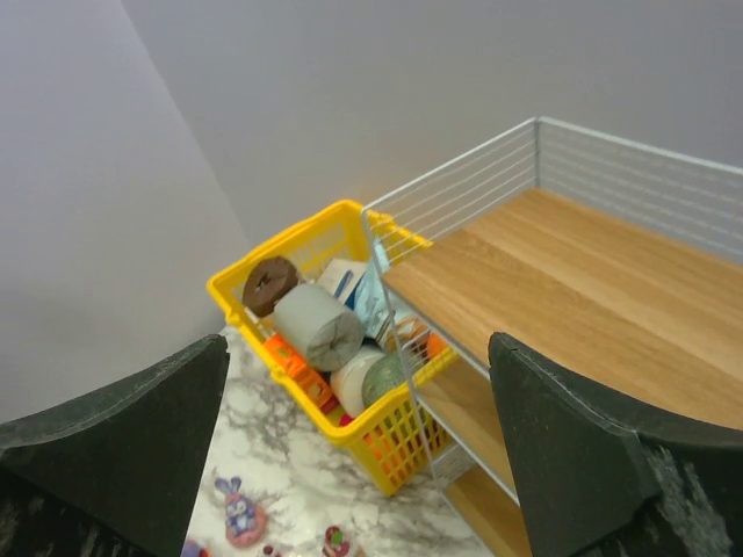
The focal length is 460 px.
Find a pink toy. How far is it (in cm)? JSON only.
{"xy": [246, 521], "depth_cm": 67.2}
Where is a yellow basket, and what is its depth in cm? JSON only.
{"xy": [388, 449], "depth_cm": 59.5}
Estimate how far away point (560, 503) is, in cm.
9.1
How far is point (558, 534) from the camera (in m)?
0.09
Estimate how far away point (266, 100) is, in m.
0.83
